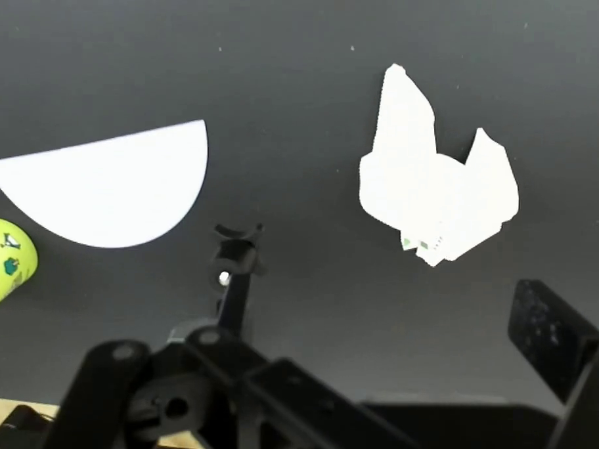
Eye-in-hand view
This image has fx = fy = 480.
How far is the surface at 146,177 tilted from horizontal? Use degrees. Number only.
0

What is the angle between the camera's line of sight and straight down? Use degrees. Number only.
25

